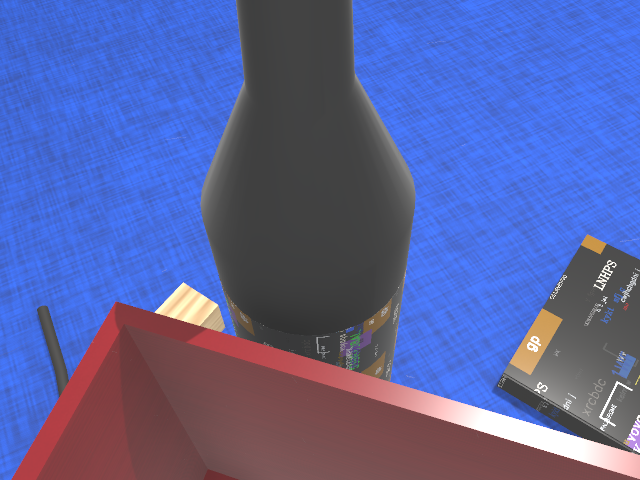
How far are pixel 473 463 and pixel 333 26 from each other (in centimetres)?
14.8

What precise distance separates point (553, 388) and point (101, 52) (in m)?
0.457

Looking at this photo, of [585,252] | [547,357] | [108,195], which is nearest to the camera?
[547,357]

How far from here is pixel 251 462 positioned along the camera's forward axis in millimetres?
314

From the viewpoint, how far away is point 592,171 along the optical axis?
475 mm

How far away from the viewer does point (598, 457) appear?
0.190 metres

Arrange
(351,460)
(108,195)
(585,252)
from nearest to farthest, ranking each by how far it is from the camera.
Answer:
(351,460) < (585,252) < (108,195)

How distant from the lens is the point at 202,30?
585mm

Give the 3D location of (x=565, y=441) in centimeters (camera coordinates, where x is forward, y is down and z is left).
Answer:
(19.3, 6.0, -7.3)

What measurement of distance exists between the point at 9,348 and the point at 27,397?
0.124 ft

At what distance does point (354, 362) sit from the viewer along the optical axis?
0.869ft

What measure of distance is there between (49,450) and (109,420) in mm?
33

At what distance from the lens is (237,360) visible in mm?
213

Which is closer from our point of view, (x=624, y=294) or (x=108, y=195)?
(x=624, y=294)

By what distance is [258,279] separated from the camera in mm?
213

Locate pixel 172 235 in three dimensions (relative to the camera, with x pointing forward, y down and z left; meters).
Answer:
(0.453, -0.003, 0.103)

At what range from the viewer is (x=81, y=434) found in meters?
0.210

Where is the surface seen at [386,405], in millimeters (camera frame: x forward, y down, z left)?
(203, 52, -21)

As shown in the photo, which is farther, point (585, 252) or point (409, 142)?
point (409, 142)

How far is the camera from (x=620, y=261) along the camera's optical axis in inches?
16.08

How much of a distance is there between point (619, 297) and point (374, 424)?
9.45 inches

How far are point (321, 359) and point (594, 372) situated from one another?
0.192 m

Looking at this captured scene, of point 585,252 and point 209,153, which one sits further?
point 209,153
